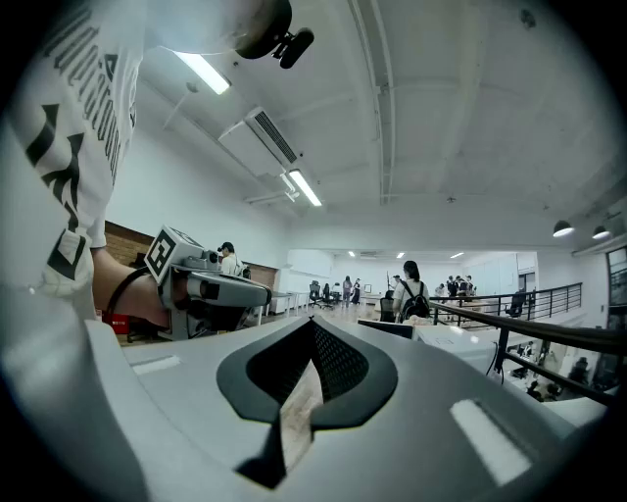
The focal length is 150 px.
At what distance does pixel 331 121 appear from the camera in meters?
1.78

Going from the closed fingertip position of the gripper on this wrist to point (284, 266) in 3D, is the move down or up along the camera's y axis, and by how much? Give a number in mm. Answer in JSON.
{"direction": "down", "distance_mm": 603}

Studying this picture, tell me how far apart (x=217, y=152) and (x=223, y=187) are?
28.12 inches

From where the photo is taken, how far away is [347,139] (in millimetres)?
2079

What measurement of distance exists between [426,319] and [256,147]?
2.49m

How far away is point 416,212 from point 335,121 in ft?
9.42

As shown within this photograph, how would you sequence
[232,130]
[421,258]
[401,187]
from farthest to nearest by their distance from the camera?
[421,258]
[401,187]
[232,130]

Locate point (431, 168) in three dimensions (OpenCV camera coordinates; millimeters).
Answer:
(2366, -1567, 2315)

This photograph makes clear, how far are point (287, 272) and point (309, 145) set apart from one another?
11.892ft

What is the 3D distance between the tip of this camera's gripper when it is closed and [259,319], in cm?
323.7

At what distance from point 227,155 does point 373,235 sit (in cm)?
374.4

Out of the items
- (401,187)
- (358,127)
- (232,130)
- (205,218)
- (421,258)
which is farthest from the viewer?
(421,258)

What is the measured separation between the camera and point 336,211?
4189 millimetres

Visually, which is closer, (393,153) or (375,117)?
(375,117)

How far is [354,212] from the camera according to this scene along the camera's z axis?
3.96 meters

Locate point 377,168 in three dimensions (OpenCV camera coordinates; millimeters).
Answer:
(1199, -1469, 2485)

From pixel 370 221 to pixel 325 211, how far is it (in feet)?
4.44

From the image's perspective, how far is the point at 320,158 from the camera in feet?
8.37

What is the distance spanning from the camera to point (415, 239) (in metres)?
3.20

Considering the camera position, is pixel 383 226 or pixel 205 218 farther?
pixel 383 226

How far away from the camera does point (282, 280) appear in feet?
14.84

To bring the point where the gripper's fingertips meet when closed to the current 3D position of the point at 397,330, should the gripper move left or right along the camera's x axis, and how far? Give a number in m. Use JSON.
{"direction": "right", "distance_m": 0.500}

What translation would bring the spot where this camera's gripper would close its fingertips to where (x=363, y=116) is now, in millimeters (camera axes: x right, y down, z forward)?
(674, -1792, 1444)

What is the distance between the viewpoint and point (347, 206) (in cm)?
406.5

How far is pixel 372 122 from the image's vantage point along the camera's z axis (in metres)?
1.61

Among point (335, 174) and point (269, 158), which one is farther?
point (335, 174)

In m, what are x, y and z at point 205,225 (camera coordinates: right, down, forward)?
(-2.033, -0.388, 2.384)
